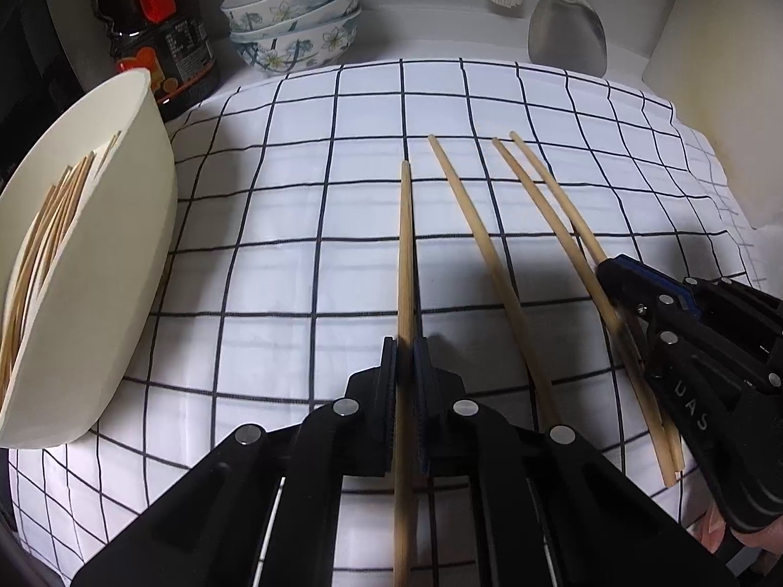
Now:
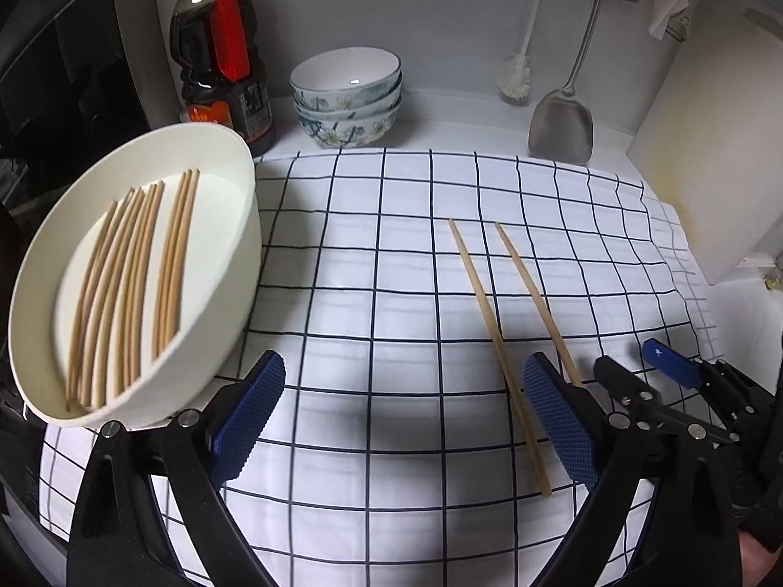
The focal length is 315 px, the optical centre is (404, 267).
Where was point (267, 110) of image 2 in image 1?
[204, 50]
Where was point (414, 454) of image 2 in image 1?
[384, 495]
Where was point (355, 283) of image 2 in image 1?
[293, 231]
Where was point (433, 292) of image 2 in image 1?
[408, 235]
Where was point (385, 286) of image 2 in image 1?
[336, 232]
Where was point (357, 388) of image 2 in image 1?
[291, 394]
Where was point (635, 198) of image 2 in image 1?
[665, 120]
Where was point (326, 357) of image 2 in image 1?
[247, 346]
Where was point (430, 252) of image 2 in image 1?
[404, 180]
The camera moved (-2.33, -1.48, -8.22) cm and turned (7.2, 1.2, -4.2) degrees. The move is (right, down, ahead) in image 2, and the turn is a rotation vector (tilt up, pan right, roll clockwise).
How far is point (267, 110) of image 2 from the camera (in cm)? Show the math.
Match in image 1: (204, 50)
Lens distortion: too large to triangulate
Estimated depth ≈ 30.4 cm
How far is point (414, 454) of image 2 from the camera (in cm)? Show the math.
Match in image 1: (384, 495)
Lens distortion: too large to triangulate
Estimated depth ≈ 17.1 cm
